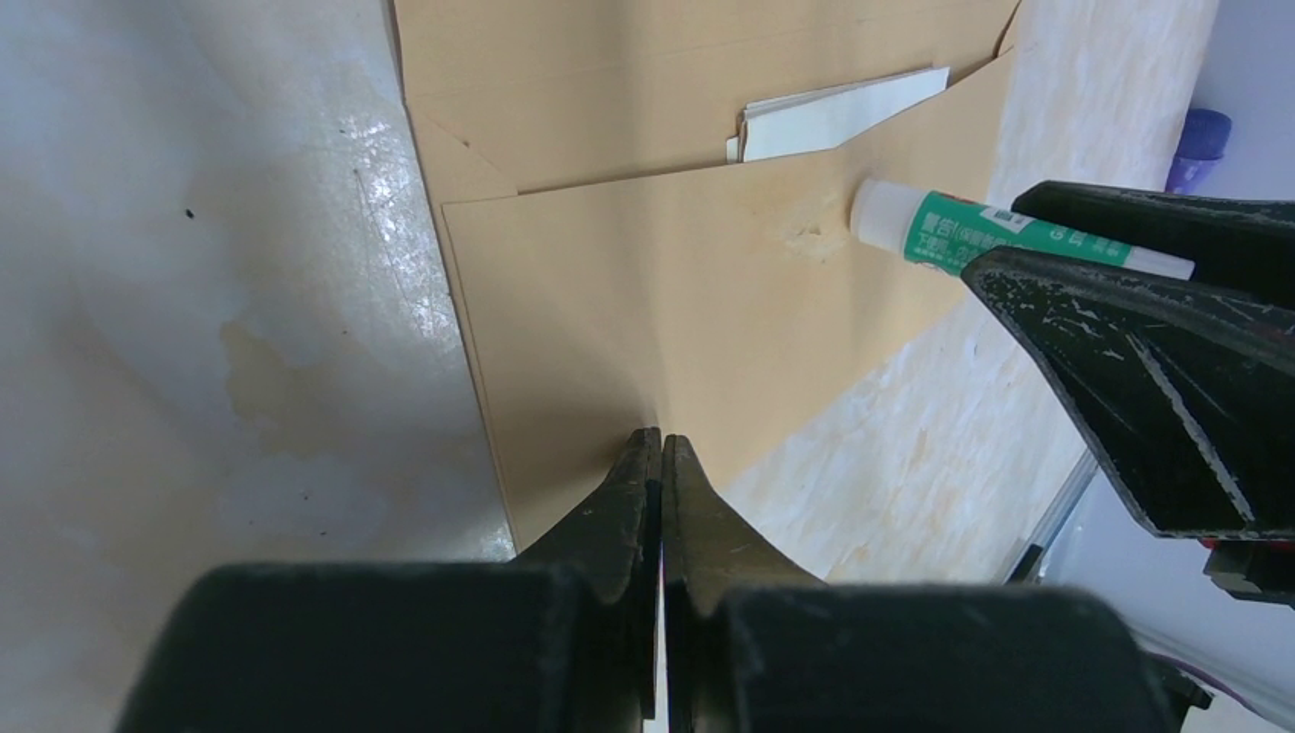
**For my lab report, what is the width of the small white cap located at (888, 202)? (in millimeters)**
About 17 mm

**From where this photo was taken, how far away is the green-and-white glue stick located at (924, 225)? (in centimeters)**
About 17.1 cm

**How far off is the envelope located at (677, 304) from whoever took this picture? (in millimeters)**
About 147 mm

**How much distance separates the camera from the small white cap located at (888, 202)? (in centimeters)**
About 17.9 cm

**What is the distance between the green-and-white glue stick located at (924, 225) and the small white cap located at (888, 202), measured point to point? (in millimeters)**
About 13 mm

